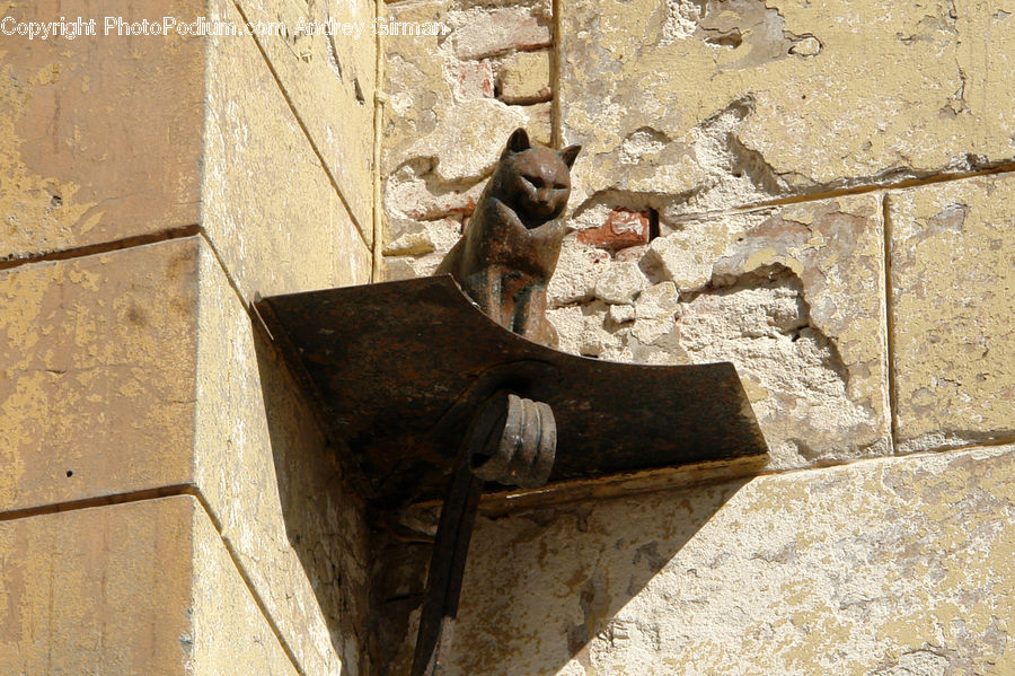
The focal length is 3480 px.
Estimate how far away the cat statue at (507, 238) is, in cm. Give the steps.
Edge pixels: (521, 128), (496, 322)
True span ≈ 35.6 cm
Span in pixels = √((521 - 496)² + (322 - 128)²) = 196 px
Depth = focal length × true span / span in pixels = 3480 × 35.6 / 196 = 632.1 cm
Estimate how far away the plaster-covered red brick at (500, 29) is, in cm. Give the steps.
Edge pixels: (450, 35), (551, 28)
True span ≈ 22.8 cm
Span in pixels = √((551 - 450)² + (35 - 28)²) = 101 px
Depth = focal length × true span / span in pixels = 3480 × 22.8 / 101 = 785.6 cm
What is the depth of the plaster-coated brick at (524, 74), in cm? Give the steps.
Edge pixels: (495, 77), (551, 77)
True span ≈ 12.5 cm
Span in pixels = 551 - 495 = 56 px
Depth = focal length × true span / span in pixels = 3480 × 12.5 / 56 = 776.8 cm
